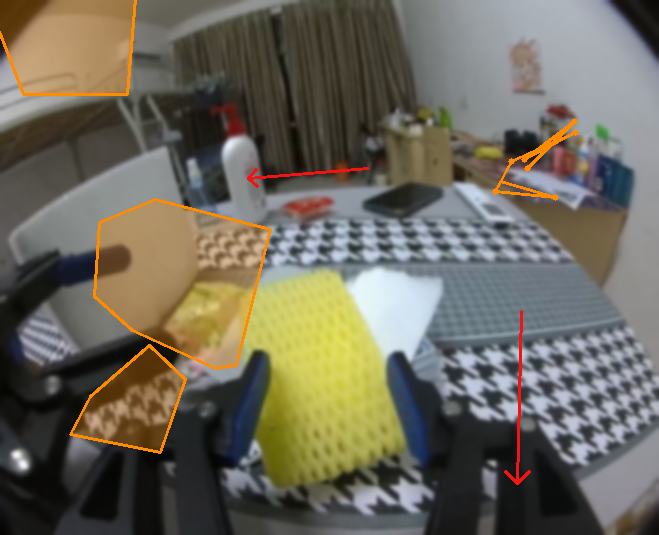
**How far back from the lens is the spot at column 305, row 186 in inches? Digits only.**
131.4

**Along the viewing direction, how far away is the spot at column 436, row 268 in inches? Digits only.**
10.7

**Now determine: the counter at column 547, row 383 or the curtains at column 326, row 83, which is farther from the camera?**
curtains

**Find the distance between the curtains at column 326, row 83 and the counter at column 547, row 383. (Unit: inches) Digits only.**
153.5

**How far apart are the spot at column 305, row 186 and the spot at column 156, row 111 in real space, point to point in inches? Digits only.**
81.6

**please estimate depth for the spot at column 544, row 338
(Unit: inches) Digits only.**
6.7

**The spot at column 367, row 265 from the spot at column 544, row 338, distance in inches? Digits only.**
7.7

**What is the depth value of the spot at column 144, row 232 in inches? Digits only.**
8.3

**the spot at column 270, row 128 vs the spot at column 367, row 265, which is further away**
spot at column 270, row 128

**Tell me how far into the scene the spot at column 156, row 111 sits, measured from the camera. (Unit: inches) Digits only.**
63.0

